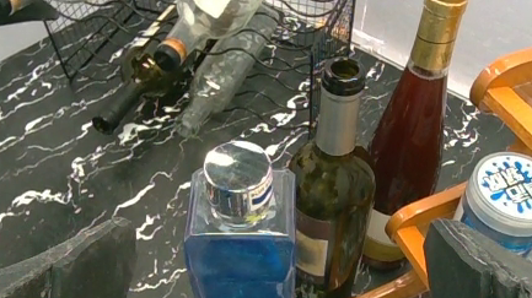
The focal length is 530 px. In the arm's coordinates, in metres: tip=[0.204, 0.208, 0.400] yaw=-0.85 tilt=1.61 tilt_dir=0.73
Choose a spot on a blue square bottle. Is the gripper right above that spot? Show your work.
Blue square bottle: at (241, 199)
Spot straight below the gripper: below the image
Error right in the image ≈ -0.023 m
Error up in the image ≈ 0.076 m
Image right, in the arm's axes = (cos(yaw), sin(yaw)) = (cos(-0.85), sin(-0.85)) = (0.660, -0.751)
Image up, in the arm's axes = (-sin(yaw), cos(yaw)) = (0.751, 0.660)
Move = error right × image right + error up × image up = -0.023 × (0.660, -0.751) + 0.076 × (0.751, 0.660) = (0.042, 0.067) m
New position = tip + move = (0.204, 0.208) + (0.042, 0.067) = (0.246, 0.275) m
Distance to move = √(0.042² + 0.067²) = 0.079 m
Lined up (within 0.02 m)? 0.079 ≥ 0.02, so no
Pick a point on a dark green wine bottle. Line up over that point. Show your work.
Dark green wine bottle: at (332, 168)
Spot straight below the gripper: below the image
Error right in the image ≈ 0.031 m
Error up in the image ≈ 0.179 m
Image right, in the arm's axes = (cos(yaw), sin(yaw)) = (cos(-0.85), sin(-0.85)) = (0.660, -0.751)
Image up, in the arm's axes = (-sin(yaw), cos(yaw)) = (0.751, 0.660)
Move = error right × image right + error up × image up = 0.031 × (0.660, -0.751) + 0.179 × (0.751, 0.660) = (0.155, 0.095) m
New position = tip + move = (0.204, 0.208) + (0.155, 0.095) = (0.359, 0.303) m
Distance to move = √(0.155² + 0.095²) = 0.182 m
Lined up already (within 0.02 m)? 0.182 ≥ 0.02, so no
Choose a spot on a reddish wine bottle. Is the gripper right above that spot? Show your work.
Reddish wine bottle: at (407, 136)
Spot straight below the gripper: below the image
Error right in the image ≈ 0.096 m
Error up in the image ≈ 0.229 m
Image right, in the arm's axes = (cos(yaw), sin(yaw)) = (cos(-0.85), sin(-0.85)) = (0.660, -0.751)
Image up, in the arm's axes = (-sin(yaw), cos(yaw)) = (0.751, 0.660)
Move = error right × image right + error up × image up = 0.096 × (0.660, -0.751) + 0.229 × (0.751, 0.660) = (0.235, 0.079) m
New position = tip + move = (0.204, 0.208) + (0.235, 0.079) = (0.439, 0.287) m
Distance to move = √(0.235² + 0.079²) = 0.248 m
Lined up (within 0.02 m)? 0.248 ≥ 0.02, so no
